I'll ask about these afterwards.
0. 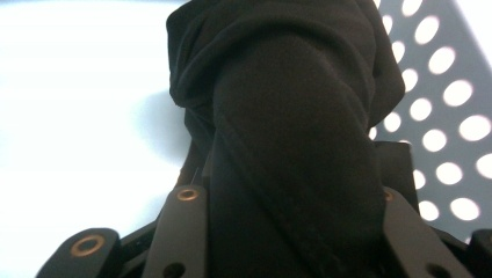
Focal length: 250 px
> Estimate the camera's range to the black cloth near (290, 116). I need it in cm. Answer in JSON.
{"value_cm": 7.1}
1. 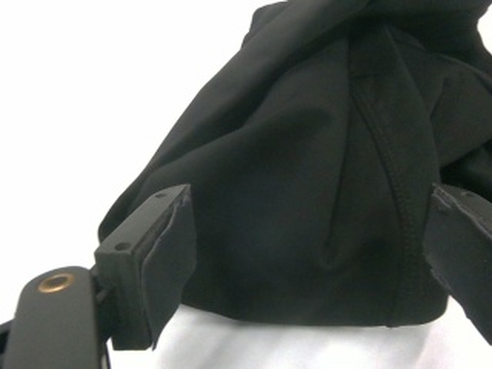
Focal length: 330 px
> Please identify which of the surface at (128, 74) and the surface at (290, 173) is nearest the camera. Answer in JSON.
{"value": "surface at (290, 173)"}
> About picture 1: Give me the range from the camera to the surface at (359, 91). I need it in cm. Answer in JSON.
{"value_cm": 11.4}
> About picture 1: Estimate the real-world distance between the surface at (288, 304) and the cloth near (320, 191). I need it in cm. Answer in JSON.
{"value_cm": 3.9}
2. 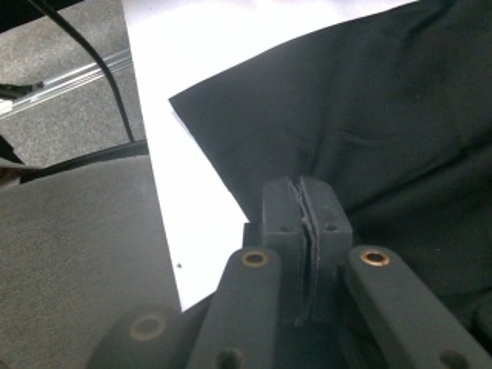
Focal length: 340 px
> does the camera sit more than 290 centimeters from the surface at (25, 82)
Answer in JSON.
{"value": false}
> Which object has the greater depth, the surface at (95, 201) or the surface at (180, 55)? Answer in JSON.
{"value": "surface at (95, 201)"}
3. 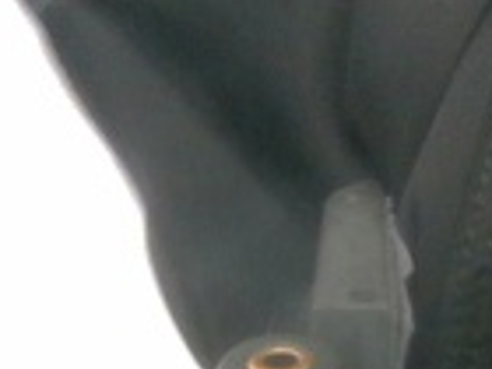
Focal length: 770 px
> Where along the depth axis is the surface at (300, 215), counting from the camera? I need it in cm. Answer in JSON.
{"value_cm": 12.2}
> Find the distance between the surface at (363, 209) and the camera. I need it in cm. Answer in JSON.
{"value_cm": 10.3}
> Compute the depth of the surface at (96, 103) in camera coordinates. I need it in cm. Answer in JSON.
{"value_cm": 13.9}
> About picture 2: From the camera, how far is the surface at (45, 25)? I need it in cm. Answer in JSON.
{"value_cm": 147.4}
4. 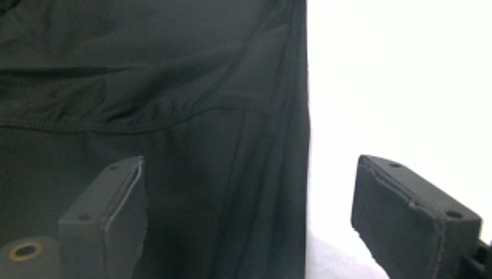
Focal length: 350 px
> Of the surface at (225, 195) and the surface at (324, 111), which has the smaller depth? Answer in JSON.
{"value": "surface at (225, 195)"}
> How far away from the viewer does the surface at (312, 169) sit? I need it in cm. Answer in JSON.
{"value_cm": 15.3}
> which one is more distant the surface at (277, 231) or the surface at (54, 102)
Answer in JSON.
{"value": "surface at (54, 102)"}
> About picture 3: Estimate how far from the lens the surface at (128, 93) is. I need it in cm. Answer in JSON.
{"value_cm": 13.5}
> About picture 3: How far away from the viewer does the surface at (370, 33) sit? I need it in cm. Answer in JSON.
{"value_cm": 11.3}
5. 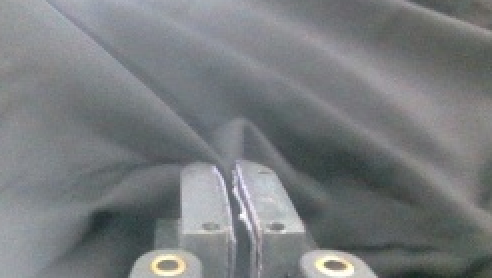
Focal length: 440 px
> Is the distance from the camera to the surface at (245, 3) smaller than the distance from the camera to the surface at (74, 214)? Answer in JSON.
{"value": false}
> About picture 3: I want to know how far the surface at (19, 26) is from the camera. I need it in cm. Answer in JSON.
{"value_cm": 16.9}
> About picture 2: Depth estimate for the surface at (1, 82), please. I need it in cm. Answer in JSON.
{"value_cm": 136.9}
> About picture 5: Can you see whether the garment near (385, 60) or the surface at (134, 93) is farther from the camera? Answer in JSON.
{"value": "garment near (385, 60)"}
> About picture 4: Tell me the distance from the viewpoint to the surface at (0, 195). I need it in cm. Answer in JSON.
{"value_cm": 15.7}
